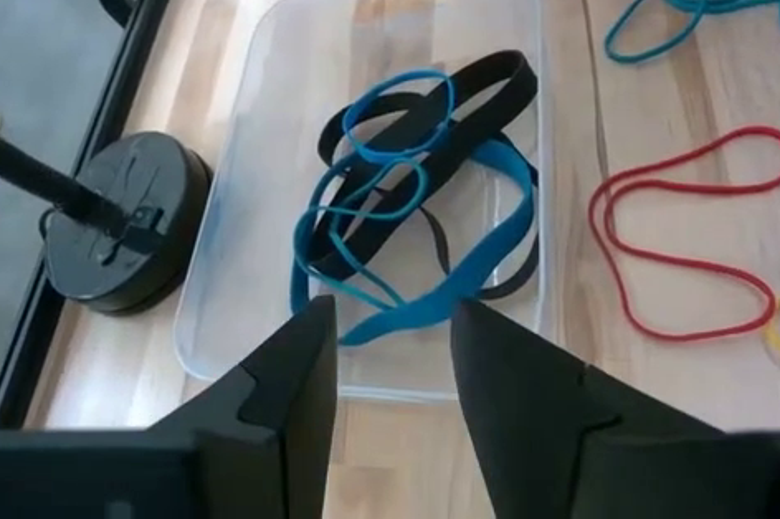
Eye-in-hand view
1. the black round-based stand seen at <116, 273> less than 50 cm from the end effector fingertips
Yes
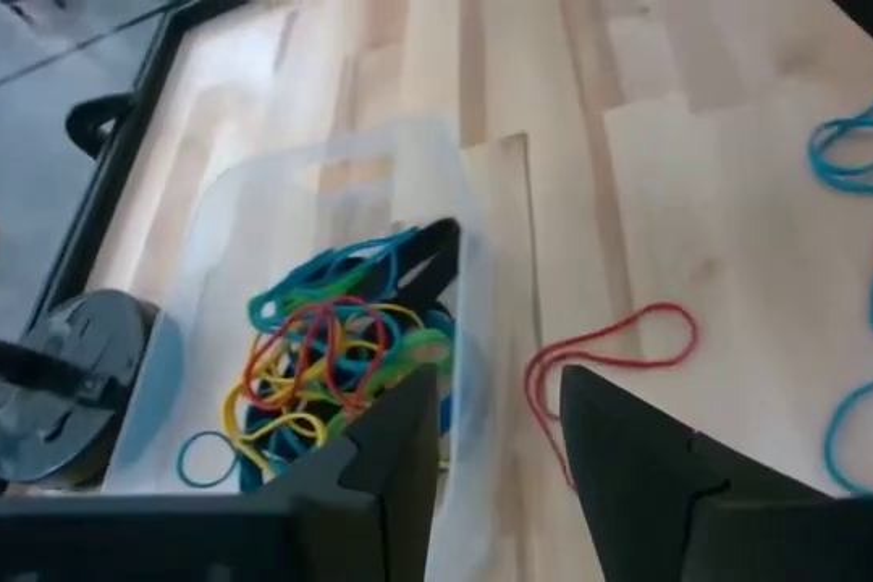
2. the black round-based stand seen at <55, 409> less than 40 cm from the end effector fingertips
Yes
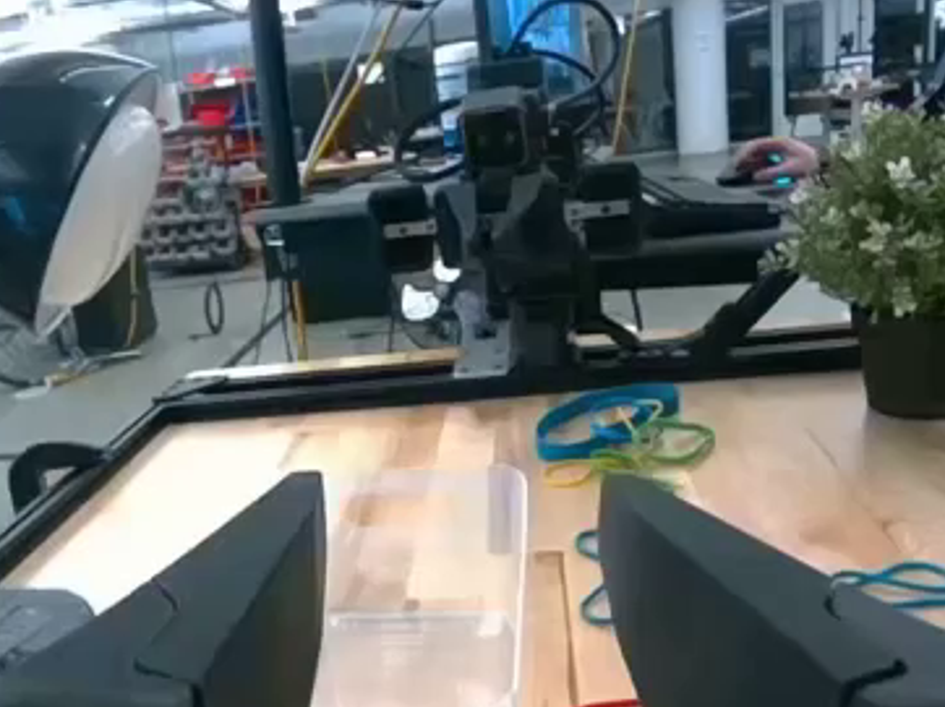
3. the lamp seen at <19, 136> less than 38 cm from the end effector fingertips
Yes
